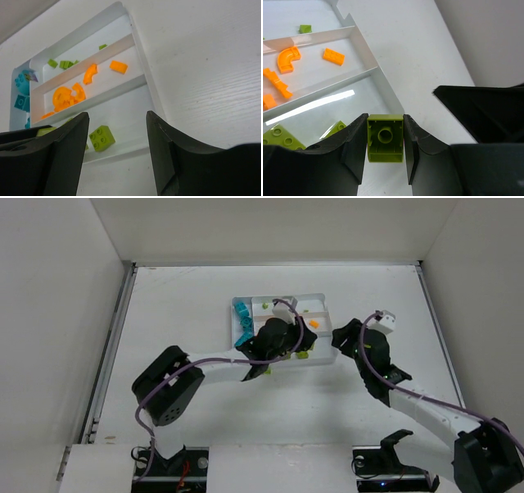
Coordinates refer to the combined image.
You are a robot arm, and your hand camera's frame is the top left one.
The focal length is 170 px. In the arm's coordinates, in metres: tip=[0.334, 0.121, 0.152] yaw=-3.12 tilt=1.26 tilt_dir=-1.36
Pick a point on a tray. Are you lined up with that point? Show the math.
Tray: pixel (136, 39)
Where the gripper would land, going straight down: (163, 130)
Error right in the picture ≈ -0.024 m
Error up in the picture ≈ 0.150 m
Picture right, in the arm's axes = (cos(yaw), sin(yaw)) = (cos(-3.12), sin(-3.12)) = (-1.000, -0.022)
Picture up, in the arm's axes = (-sin(yaw), cos(yaw)) = (0.022, -1.000)
Move = error right * picture right + error up * picture up = -0.024 * (-1.000, -0.022) + 0.150 * (0.022, -1.000) = (0.027, -0.149) m
New position = tip + move = (0.334, 0.121) + (0.027, -0.149) = (0.361, -0.028) m
Distance to move = sqrt(0.027^2 + (-0.149)^2) = 0.151 m
Lined up (within 0.02 m)? 0.151 >= 0.02, so no
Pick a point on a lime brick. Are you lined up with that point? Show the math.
Lime brick: pixel (102, 138)
Where the gripper would land, going straight down: (163, 130)
Error right in the picture ≈ -0.094 m
Error up in the picture ≈ -0.008 m
Picture right, in the arm's axes = (cos(yaw), sin(yaw)) = (cos(-3.12), sin(-3.12)) = (-1.000, -0.022)
Picture up, in the arm's axes = (-sin(yaw), cos(yaw)) = (0.022, -1.000)
Move = error right * picture right + error up * picture up = -0.094 * (-1.000, -0.022) + (-0.008) * (0.022, -1.000) = (0.094, 0.010) m
New position = tip + move = (0.334, 0.121) + (0.094, 0.010) = (0.428, 0.131) m
Distance to move = sqrt(0.094^2 + 0.010^2) = 0.095 m
Lined up (within 0.02 m)? 0.095 >= 0.02, so no
